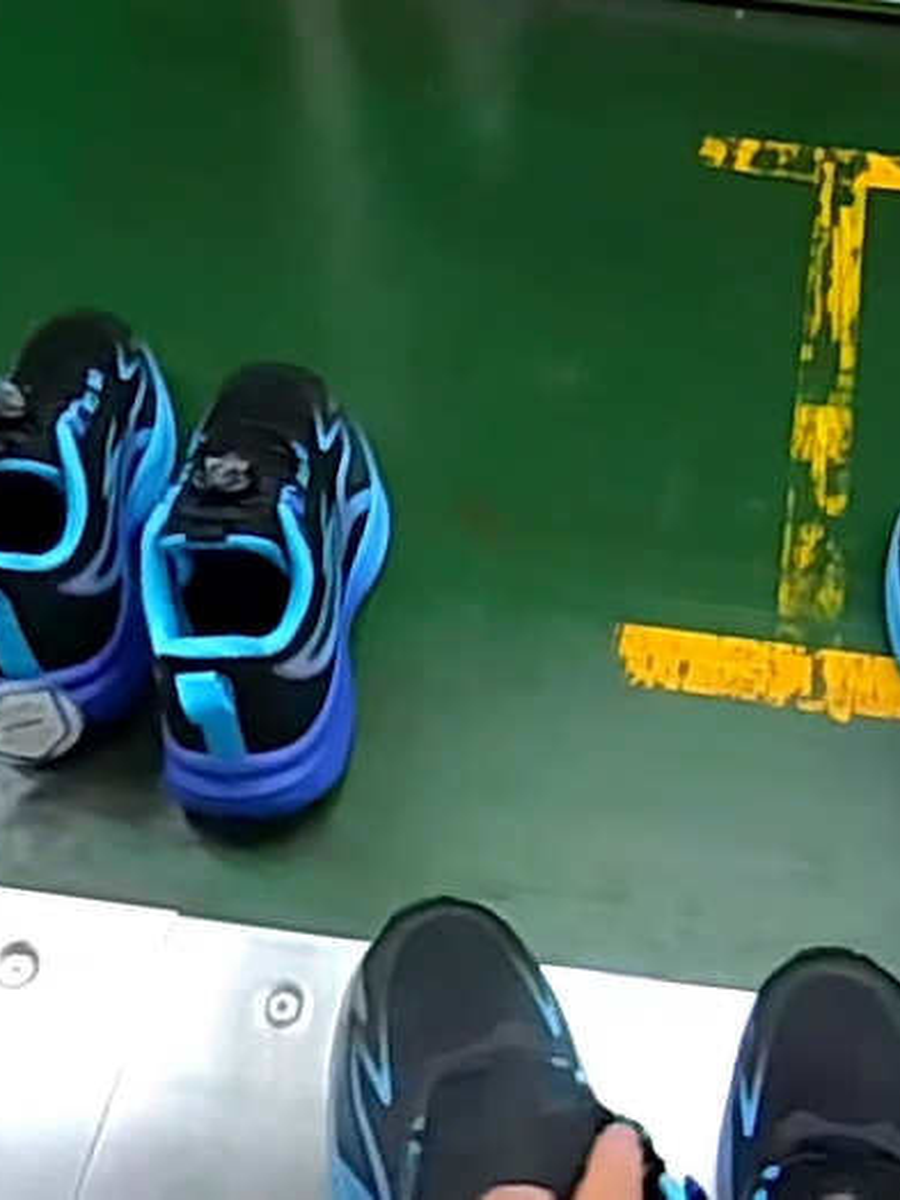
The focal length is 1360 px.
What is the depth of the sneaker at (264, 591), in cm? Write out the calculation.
Opposite edges: (298, 366), (213, 819)
Actual span across the line of sight ≈ 21.1 cm
Apparent span = √((298 - 213)² + (819 - 366)²) = 461 px
Distance = focal length × actual span / apparent span = 1360 × 21.1 / 461 = 62.2 cm
